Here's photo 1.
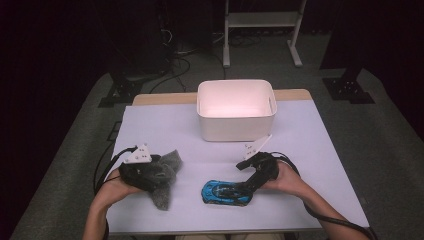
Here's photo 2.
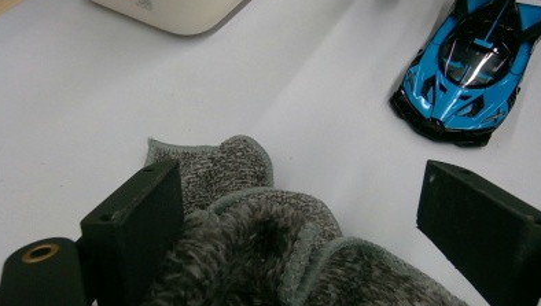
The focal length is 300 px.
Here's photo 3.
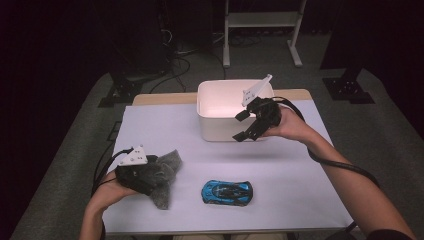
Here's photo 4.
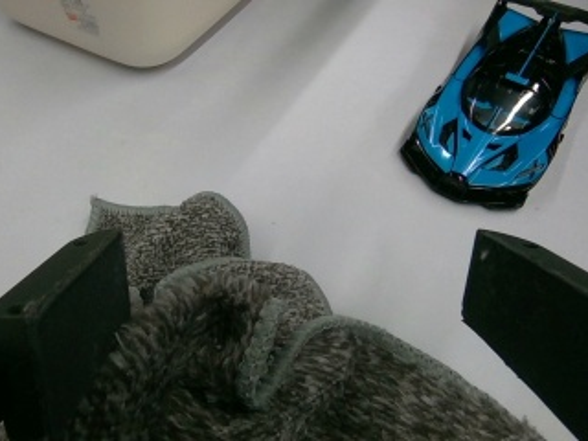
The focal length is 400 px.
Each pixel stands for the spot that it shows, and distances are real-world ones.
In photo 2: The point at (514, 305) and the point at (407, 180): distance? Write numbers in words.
Twelve centimetres.
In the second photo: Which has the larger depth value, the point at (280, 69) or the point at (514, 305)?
The point at (280, 69).
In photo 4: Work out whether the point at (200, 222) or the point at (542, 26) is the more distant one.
The point at (542, 26).
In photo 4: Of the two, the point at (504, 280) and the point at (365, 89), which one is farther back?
The point at (365, 89).
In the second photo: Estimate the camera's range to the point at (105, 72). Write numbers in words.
Twenty-five centimetres.
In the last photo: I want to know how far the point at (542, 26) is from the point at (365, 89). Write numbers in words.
Eleven centimetres.
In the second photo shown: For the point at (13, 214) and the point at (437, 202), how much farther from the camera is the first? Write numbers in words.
Ten centimetres.
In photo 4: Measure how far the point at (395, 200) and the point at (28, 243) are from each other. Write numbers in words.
Twenty centimetres.
